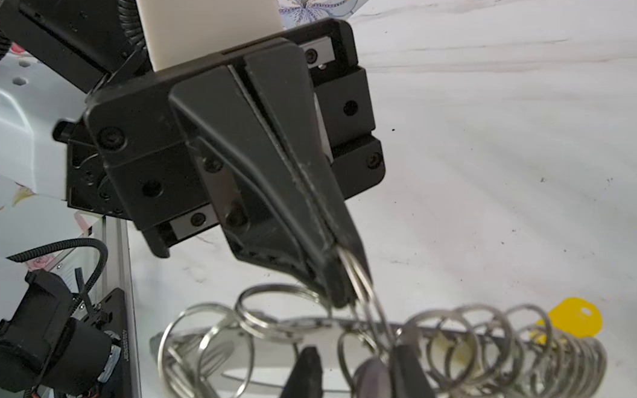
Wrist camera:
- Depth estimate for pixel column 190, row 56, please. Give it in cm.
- It's 14.9 centimeters away.
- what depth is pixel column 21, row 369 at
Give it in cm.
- Pixel column 21, row 369 sits about 42.1 centimeters away.
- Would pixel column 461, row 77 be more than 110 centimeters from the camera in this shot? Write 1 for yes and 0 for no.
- 0
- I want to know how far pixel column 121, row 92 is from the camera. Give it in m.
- Somewhere near 0.130 meters.
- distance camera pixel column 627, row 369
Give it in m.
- Approximately 0.249 meters.
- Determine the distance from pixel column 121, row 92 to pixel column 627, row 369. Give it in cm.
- ~30.8 centimeters
